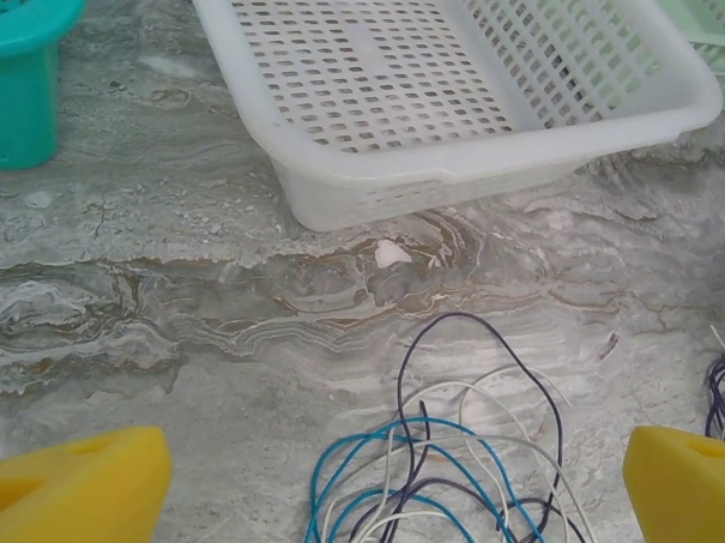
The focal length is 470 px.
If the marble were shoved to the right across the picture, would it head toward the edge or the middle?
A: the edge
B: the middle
B
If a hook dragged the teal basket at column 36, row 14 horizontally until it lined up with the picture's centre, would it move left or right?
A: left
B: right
B
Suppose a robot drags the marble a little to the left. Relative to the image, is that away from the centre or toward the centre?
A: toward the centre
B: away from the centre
B
